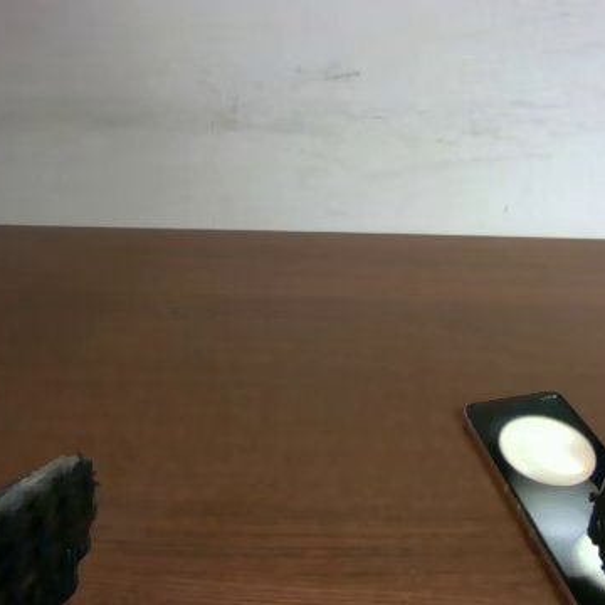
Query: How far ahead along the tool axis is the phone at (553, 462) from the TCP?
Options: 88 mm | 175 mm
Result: 175 mm
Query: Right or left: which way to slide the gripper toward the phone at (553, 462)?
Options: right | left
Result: right
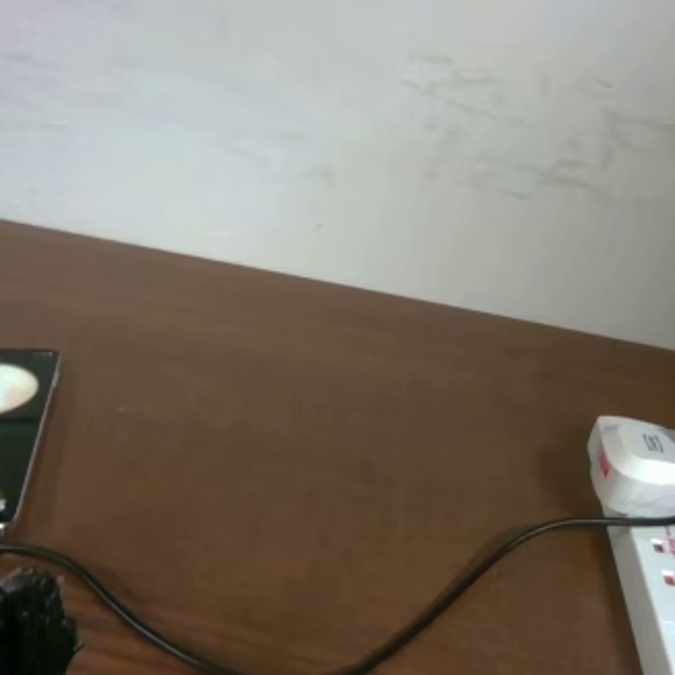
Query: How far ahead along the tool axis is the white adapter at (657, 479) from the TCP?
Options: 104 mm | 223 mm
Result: 223 mm
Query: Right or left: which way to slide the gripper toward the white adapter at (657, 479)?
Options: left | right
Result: right
